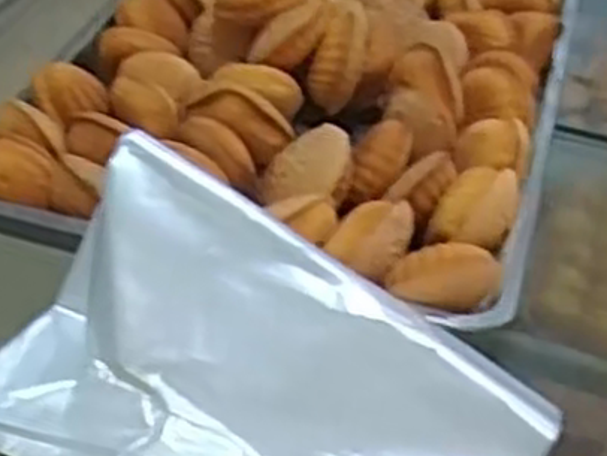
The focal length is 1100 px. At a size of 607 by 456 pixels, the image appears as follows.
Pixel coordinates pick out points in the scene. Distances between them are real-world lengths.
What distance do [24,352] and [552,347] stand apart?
597 millimetres

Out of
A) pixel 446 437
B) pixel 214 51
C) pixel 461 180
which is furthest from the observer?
pixel 214 51

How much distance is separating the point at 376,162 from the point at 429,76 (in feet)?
0.354

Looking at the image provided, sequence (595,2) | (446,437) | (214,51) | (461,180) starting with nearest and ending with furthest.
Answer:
1. (446,437)
2. (461,180)
3. (214,51)
4. (595,2)

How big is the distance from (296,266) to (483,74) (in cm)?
32.3

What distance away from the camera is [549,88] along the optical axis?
90.8cm

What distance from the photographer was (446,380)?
599 mm

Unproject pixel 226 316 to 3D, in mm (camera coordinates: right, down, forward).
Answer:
(-44, 50, 622)

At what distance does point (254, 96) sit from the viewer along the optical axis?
32.12 inches

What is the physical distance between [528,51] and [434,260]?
0.353m

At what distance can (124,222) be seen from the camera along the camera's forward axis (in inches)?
25.35

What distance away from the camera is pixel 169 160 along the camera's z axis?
64.9 centimetres

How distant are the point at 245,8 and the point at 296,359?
381 mm

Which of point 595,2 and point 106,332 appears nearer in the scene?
point 106,332

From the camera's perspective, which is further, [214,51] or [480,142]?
[214,51]

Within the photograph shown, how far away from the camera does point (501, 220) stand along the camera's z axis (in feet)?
2.378

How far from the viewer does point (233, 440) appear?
1.972ft

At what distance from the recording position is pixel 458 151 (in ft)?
2.693

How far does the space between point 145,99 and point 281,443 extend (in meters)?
0.298

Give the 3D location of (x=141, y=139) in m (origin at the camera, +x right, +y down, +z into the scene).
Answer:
(-0.097, -0.053, 0.656)

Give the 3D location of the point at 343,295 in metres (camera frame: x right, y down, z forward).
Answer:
(0.022, 0.038, 0.619)

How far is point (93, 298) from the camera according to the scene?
65.5 cm

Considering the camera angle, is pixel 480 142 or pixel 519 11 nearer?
pixel 480 142
